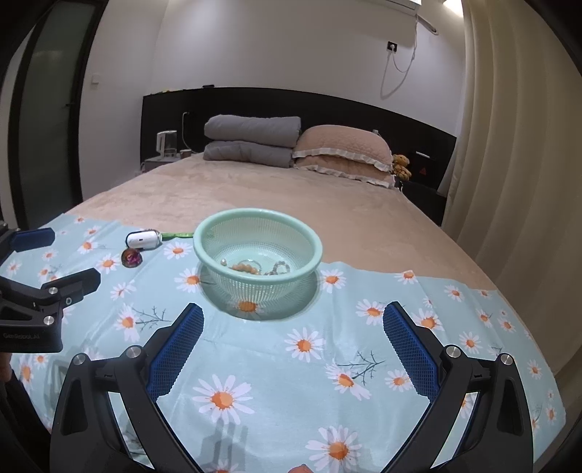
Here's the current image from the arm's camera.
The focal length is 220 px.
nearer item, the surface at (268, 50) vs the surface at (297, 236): The surface at (297, 236)
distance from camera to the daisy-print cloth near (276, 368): 9.6 inches
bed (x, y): (255, 189)
